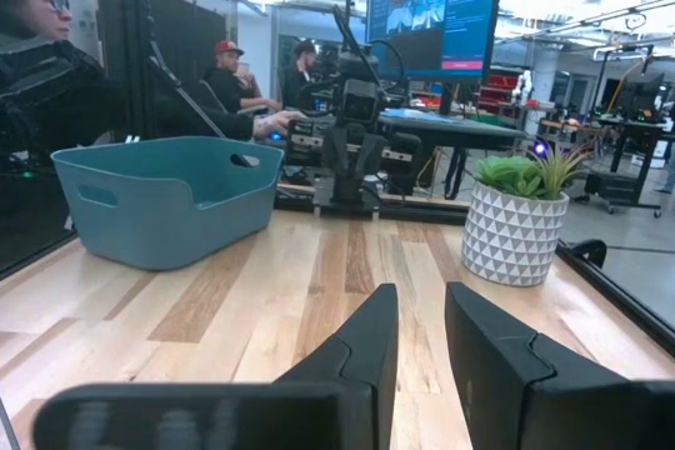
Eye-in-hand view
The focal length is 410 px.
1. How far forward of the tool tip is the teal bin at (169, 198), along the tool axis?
13.0 in
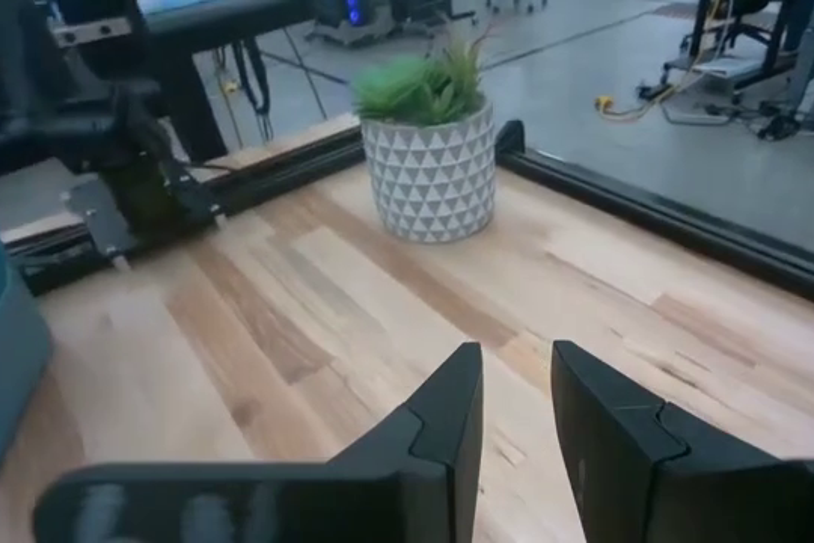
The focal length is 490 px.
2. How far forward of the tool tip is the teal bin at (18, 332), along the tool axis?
9.1 in
